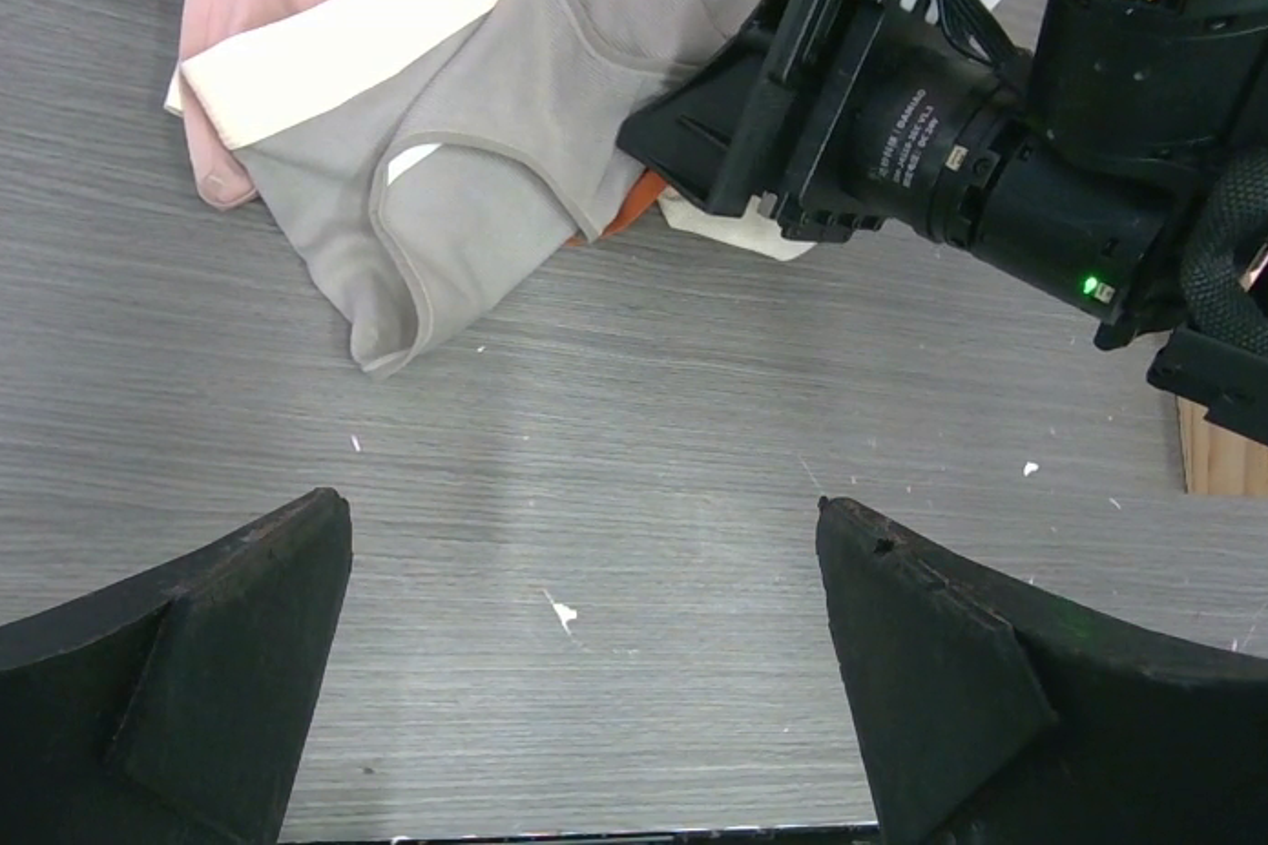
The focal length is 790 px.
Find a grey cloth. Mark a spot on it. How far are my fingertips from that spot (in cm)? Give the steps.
Where the fingertips would meet: pixel (580, 506), depth ≈ 14.9 cm
Grey cloth: pixel (420, 243), depth ≈ 33.2 cm
Forward = object depth - fingertip depth = 33.2 - 14.9 = 18.3 cm
Right of the fingertips ≈ -7.1 cm
Down from the fingertips ≈ -8.9 cm
Total distance = √(forward² + right² + down²) = √(18.3² + (-7.1)² + (-8.9)²) = 21.6 cm
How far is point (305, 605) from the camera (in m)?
0.124
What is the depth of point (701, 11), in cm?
34.3
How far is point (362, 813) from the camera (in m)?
0.336
